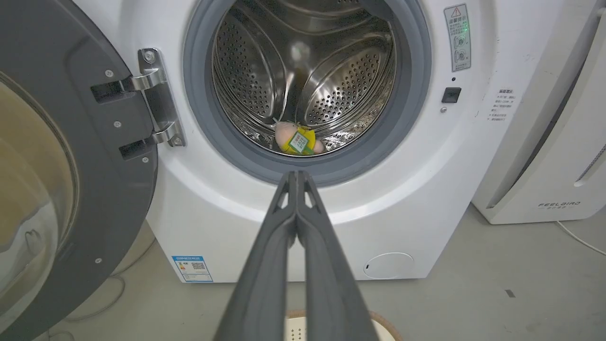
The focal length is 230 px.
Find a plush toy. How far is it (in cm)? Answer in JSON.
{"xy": [295, 136], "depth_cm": 50.2}
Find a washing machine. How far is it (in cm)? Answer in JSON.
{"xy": [152, 84], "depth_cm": 29.5}
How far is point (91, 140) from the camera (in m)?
0.257
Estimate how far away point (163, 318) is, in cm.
52.8
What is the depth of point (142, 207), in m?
0.330
